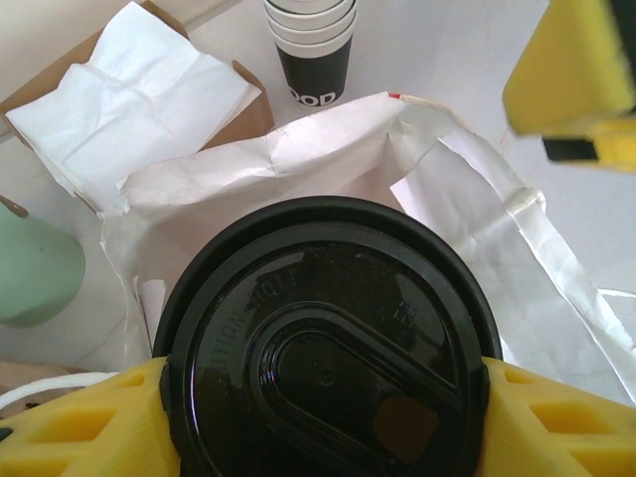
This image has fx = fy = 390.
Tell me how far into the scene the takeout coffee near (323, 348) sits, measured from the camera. about 9.0 cm
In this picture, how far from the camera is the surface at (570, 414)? about 7.0 cm
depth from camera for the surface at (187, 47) about 44.3 cm
